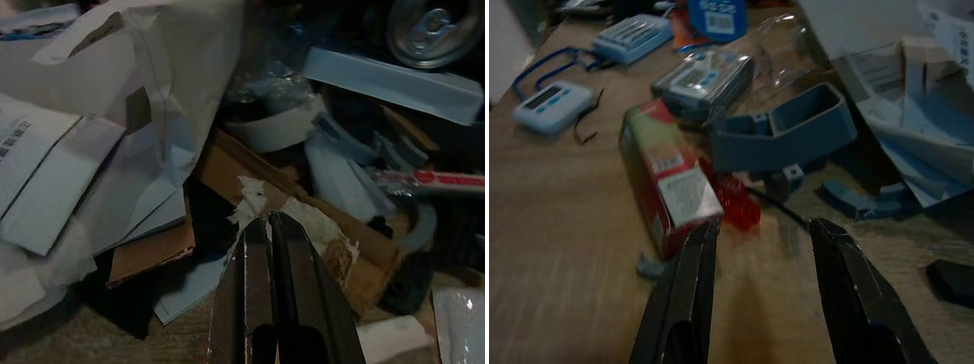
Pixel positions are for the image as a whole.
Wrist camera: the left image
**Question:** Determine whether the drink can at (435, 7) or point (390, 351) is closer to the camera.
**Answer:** point (390, 351)

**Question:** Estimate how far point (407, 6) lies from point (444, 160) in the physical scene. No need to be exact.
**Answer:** 0.09 metres

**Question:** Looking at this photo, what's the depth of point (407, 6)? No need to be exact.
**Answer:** 0.19 metres

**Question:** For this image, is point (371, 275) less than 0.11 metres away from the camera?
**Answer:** no

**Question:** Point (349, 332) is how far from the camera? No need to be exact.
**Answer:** 0.07 metres

